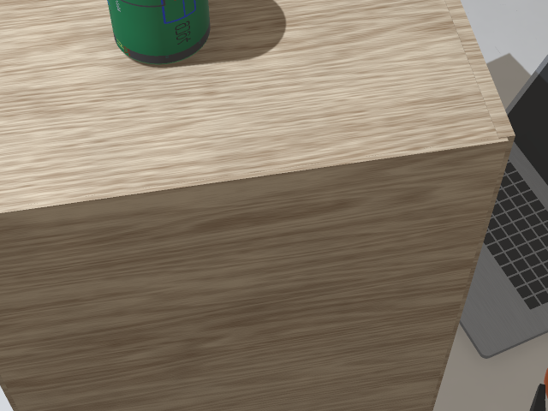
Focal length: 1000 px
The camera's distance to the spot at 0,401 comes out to 128.8 centimetres.
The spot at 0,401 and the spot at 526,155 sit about 82.0 centimetres from each other.
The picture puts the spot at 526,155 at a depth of 148.8 centimetres.
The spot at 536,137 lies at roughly 147.1 centimetres from the camera.
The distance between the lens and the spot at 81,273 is 75.1 centimetres.
